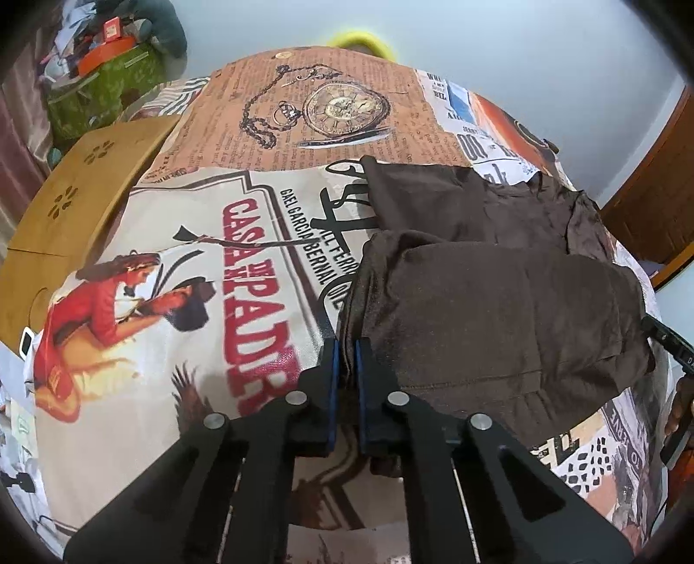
depth reading for pixel [276, 386]: 0.115 m
depth reading for pixel [309, 119]: 0.336 m
depth reading for pixel [405, 274]: 0.139 m
depth reading for pixel [305, 213]: 0.239 m
depth reading for pixel [380, 389]: 0.085 m
depth reading for pixel [148, 131]: 0.342 m
pixel [522, 136] camera range: 0.419 m
pixel [522, 136] → pixel [305, 213] length: 0.513 m
